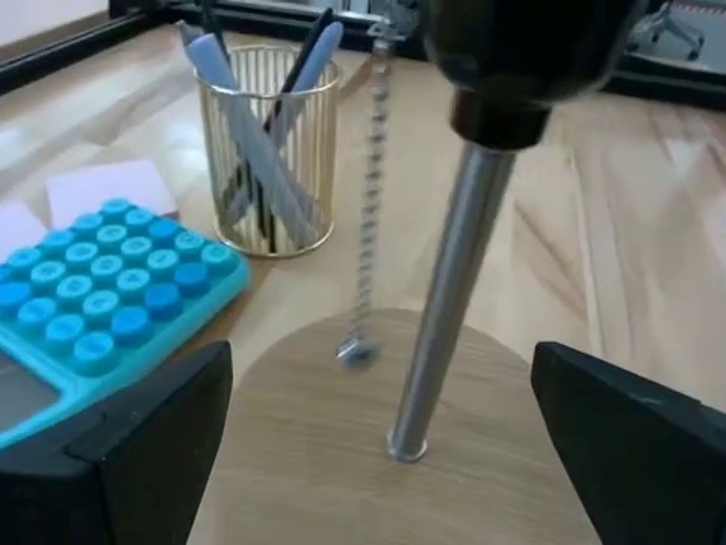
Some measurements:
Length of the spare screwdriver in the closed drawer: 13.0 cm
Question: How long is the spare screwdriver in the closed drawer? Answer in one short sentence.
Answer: The spare screwdriver is 13.0 cm long.

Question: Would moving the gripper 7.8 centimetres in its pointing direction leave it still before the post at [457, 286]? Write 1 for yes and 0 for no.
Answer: 0

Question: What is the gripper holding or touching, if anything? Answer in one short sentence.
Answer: The gripper isn't holding anything between its jaws.

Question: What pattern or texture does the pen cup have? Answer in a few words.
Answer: Vertical gold wire bars

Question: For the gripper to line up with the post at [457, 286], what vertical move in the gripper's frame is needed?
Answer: Just 0.5 centimetres up.

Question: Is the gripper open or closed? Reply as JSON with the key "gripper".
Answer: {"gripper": "open"}

